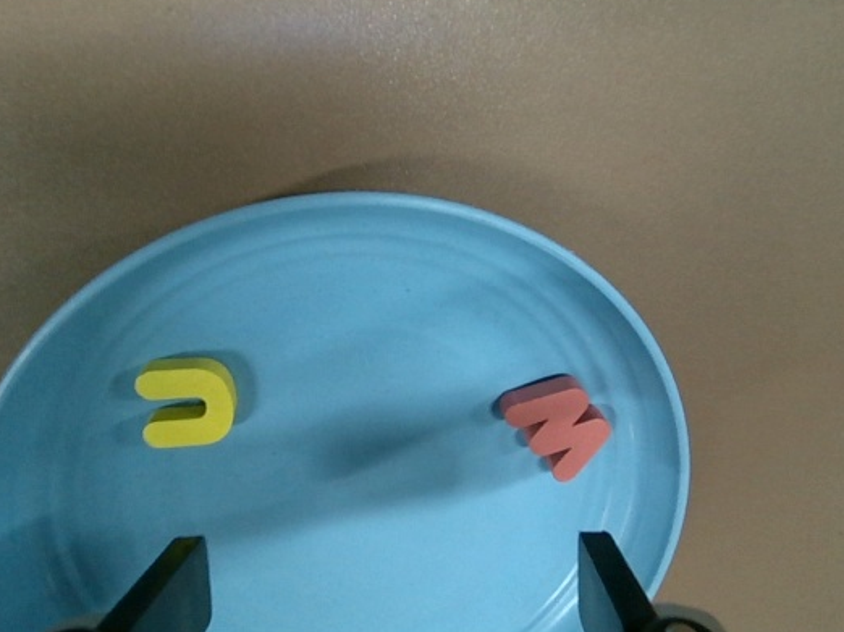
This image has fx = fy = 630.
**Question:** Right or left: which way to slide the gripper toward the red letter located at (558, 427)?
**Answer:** It's right for the red letter located at (558, 427).

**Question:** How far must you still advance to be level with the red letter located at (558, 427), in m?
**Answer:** Around 0.027 m forward.

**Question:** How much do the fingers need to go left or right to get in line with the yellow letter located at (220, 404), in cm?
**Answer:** For the yellow letter located at (220, 404): 4.7 cm to the left.

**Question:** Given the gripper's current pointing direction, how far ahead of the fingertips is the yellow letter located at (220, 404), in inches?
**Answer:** It's 0.3 in.

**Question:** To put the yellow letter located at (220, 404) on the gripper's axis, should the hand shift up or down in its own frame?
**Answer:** To aim directly at the yellow letter located at (220, 404), the end effector must shift, in its own frame, up.

